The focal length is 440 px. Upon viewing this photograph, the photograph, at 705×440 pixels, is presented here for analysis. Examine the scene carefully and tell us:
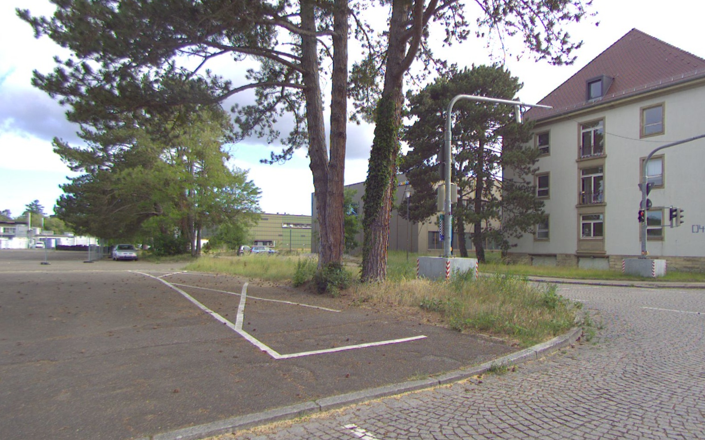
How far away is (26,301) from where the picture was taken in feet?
28.5

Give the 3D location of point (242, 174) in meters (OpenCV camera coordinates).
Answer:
(-9.72, -3.81, 38.41)

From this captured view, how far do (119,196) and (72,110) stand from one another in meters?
44.1

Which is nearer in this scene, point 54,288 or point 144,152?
point 54,288

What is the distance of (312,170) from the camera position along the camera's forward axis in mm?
12800

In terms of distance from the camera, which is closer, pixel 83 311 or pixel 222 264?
pixel 83 311

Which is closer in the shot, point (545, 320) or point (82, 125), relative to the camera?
point (545, 320)

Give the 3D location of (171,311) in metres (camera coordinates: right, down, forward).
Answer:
(-3.50, 1.70, 8.35)

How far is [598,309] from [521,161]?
31541 mm

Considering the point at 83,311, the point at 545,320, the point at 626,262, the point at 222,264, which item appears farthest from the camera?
the point at 626,262

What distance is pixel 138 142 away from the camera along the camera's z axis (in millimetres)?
39989

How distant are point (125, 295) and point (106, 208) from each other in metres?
37.4

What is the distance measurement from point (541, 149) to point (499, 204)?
6.58 metres

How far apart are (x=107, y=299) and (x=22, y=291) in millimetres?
2494

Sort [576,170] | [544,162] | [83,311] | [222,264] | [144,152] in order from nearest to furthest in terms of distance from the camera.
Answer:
1. [83,311]
2. [222,264]
3. [576,170]
4. [544,162]
5. [144,152]

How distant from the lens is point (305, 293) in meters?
10.9

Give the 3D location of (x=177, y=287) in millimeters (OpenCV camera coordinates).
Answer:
(-4655, 1717, 11462)

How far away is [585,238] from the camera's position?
34475 mm

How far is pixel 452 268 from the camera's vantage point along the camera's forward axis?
508 inches

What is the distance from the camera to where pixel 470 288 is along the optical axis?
1130 cm

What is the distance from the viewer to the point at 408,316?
8.22 metres

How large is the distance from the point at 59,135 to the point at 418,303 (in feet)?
145

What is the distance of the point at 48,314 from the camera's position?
7708mm
